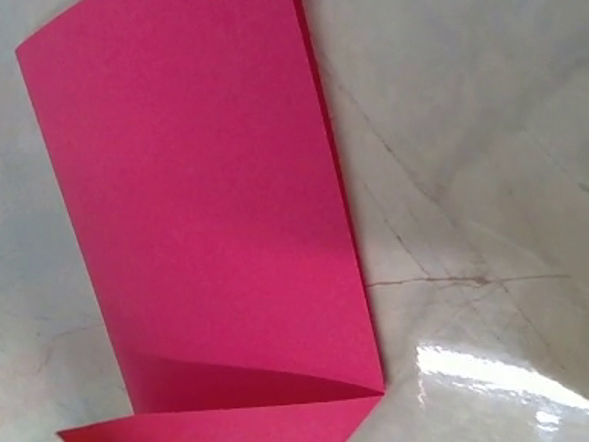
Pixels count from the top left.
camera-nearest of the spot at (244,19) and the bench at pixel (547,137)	the bench at pixel (547,137)
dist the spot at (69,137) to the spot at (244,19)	7.1 cm
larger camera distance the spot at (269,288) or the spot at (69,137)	the spot at (69,137)
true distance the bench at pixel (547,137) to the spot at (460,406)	5.3 cm
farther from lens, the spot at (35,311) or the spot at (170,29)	the spot at (35,311)
